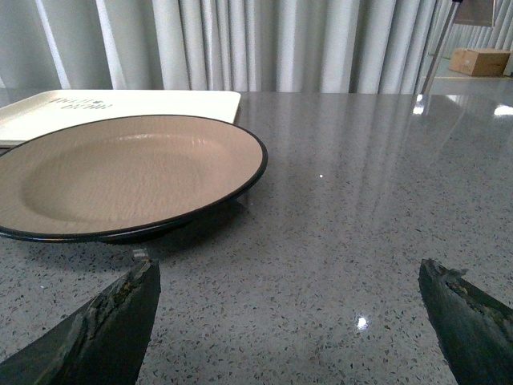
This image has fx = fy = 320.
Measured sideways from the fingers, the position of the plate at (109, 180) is 5.7 in to the left.
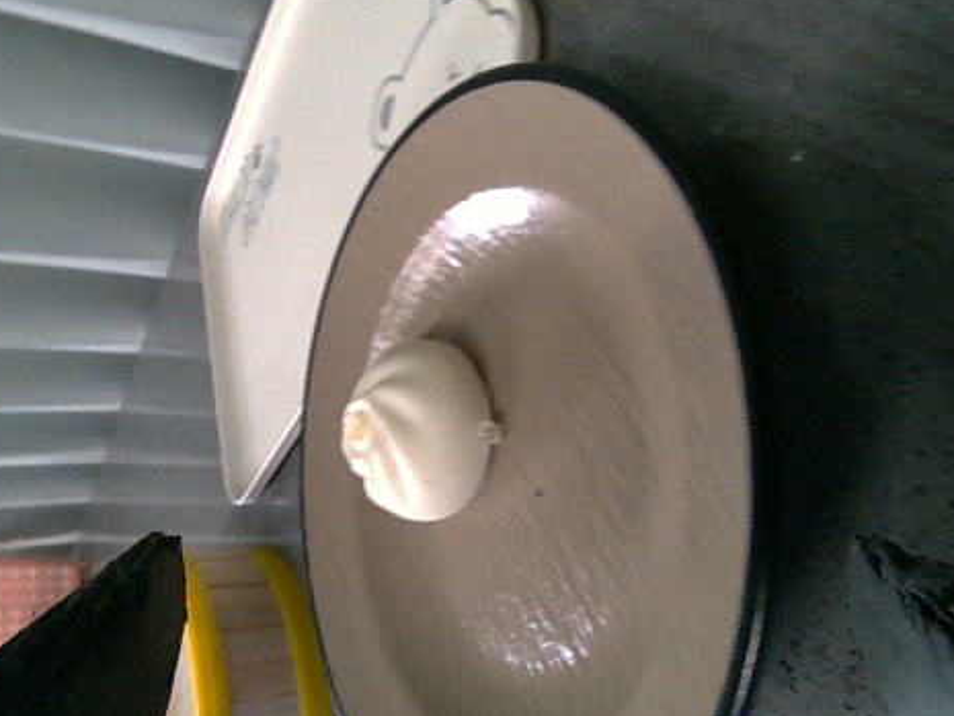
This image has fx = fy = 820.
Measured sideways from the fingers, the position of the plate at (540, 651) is 1.0 in to the right.
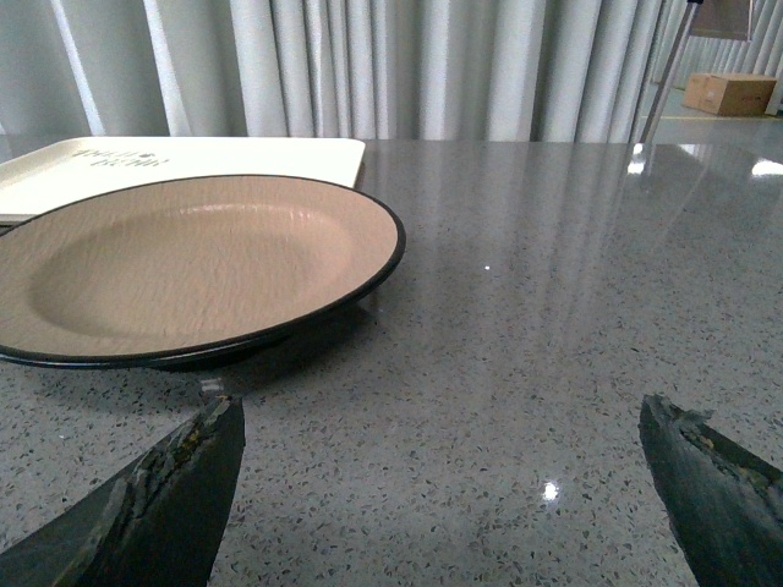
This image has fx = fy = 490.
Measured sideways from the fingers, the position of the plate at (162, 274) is 5.8 in to the left.
